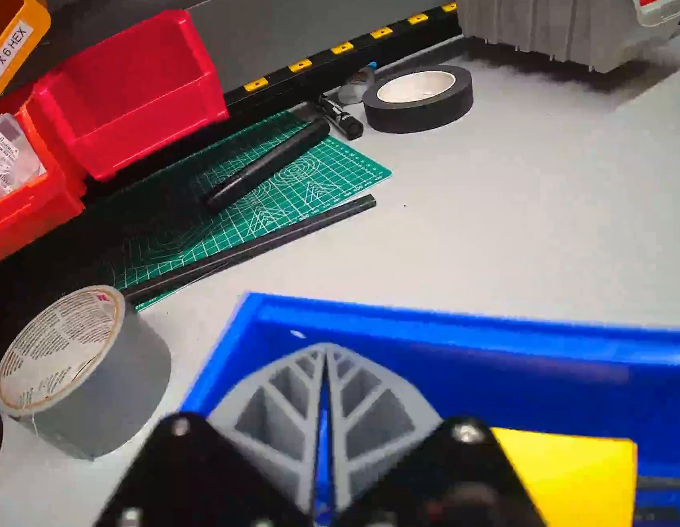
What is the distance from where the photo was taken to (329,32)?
372mm

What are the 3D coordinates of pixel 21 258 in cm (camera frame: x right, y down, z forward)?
(-34.7, -0.3, 37.6)

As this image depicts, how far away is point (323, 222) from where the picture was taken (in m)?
0.287

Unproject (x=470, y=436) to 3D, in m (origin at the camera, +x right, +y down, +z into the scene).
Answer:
(0.026, 0.034, 0.074)

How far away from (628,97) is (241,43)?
0.359 metres

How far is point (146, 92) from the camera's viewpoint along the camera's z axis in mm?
319

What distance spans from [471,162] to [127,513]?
0.307 m

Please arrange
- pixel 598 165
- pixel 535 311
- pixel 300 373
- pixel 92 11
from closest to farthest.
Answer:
pixel 300 373
pixel 535 311
pixel 598 165
pixel 92 11

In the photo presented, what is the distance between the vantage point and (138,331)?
8.08 inches

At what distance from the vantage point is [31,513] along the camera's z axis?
17.3cm

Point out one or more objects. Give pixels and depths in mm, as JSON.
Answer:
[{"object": "grey duct tape roll", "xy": [90, 390], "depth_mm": 173}]

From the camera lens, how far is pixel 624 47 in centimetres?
28.3

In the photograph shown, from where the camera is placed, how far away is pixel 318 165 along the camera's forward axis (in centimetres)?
35.9

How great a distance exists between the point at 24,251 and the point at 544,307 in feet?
1.631

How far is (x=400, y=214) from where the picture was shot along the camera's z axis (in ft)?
0.912

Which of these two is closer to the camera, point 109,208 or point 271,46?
point 271,46

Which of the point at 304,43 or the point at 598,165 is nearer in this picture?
the point at 598,165

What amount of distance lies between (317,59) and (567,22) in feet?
0.978
